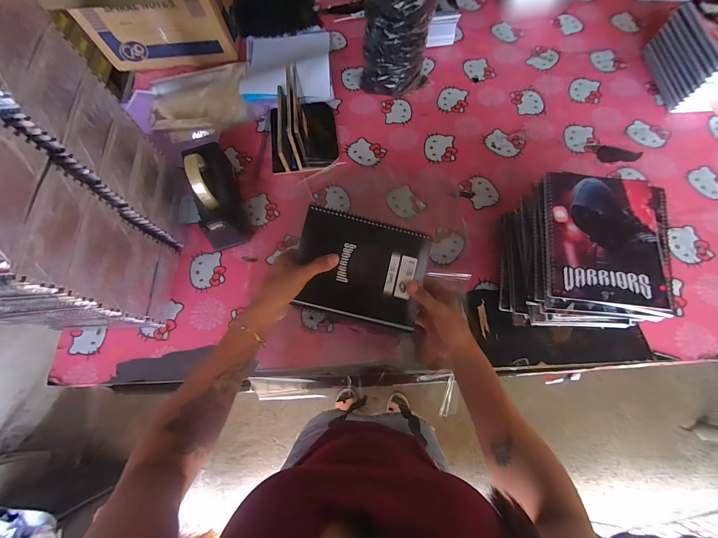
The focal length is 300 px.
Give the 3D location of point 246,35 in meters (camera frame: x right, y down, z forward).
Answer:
(-0.331, -0.687, 0.894)

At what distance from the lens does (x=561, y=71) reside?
0.79 metres

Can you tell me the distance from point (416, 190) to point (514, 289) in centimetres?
29.3

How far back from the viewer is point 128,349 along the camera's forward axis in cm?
58.7

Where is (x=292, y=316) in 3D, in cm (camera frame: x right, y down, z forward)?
(-12.9, 9.2, 58.5)

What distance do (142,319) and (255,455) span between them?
1009 millimetres

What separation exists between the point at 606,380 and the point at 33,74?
195.0 centimetres

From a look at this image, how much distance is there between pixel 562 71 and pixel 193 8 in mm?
941

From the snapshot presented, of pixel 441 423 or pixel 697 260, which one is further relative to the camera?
pixel 441 423

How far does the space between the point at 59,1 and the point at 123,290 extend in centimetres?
82.7

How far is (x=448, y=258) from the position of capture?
0.62m

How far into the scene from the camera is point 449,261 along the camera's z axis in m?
0.62

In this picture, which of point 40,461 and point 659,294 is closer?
point 659,294

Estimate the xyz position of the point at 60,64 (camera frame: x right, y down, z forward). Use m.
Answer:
(-0.399, -0.273, 0.407)

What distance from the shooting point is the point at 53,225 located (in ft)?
1.26

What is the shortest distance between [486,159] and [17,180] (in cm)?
78.8

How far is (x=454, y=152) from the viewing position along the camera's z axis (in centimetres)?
71.1

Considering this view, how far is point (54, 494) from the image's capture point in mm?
1251

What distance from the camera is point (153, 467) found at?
0.33m

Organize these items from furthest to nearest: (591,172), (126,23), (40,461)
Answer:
(40,461), (126,23), (591,172)

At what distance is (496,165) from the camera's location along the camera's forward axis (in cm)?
69.8

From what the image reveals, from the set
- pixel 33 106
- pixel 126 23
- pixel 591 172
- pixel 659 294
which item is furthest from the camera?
pixel 126 23
